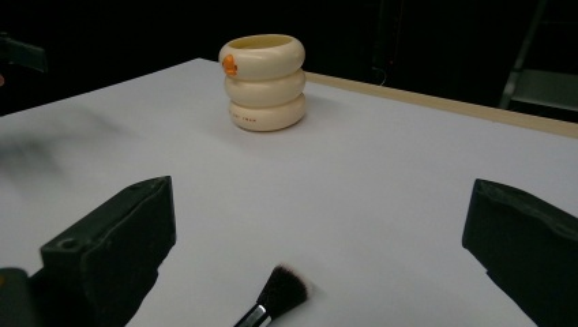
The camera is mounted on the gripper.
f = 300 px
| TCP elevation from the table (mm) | 106 |
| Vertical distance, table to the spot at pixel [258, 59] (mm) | 90 |
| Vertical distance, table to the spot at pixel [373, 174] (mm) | 0 |
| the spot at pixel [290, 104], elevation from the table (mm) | 30 |
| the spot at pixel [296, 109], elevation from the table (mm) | 22 |
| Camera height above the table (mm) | 176 |
